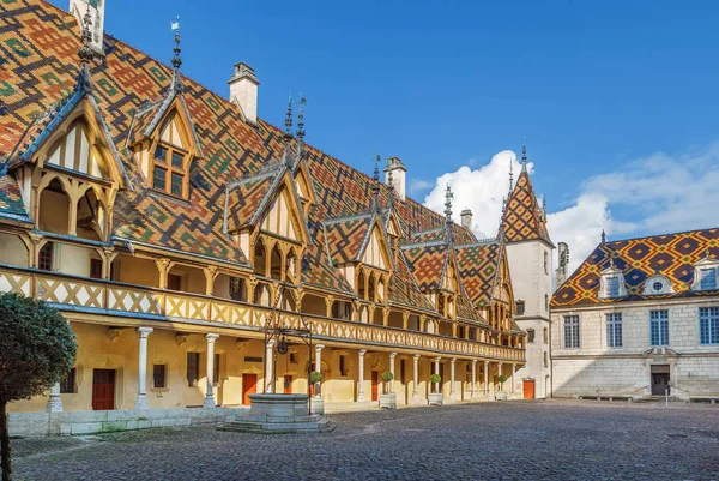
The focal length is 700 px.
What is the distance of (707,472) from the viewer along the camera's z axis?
11508 millimetres

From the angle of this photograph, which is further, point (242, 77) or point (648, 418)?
point (242, 77)

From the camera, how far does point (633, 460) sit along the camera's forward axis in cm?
1304

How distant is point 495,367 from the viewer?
45.9m

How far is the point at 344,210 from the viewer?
34.5 metres

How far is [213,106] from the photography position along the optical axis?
97.8 feet

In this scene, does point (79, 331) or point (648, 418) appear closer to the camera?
point (79, 331)

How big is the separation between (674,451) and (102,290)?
13.6 metres

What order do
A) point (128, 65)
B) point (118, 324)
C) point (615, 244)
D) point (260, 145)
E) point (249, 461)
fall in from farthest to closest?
point (615, 244)
point (260, 145)
point (128, 65)
point (118, 324)
point (249, 461)

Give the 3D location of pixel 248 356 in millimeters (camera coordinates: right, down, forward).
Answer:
(-3886, 4075, 24688)

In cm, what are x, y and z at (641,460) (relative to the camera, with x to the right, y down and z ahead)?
(523, 407, 1306)

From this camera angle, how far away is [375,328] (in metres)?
29.3

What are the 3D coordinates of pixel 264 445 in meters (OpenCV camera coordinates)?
(-1.93, 4.15, 14.26)

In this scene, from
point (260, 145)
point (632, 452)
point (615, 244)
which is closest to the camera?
point (632, 452)

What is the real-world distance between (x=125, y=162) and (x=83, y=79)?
13.5 feet

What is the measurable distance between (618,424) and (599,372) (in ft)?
86.8

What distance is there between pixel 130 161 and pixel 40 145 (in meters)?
5.36

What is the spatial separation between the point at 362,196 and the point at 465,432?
2179 centimetres

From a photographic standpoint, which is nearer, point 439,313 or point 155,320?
point 155,320

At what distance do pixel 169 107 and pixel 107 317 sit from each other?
7.79 m

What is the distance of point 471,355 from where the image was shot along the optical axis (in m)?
38.9

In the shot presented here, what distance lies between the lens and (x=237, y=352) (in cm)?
2414

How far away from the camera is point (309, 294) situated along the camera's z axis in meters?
27.0
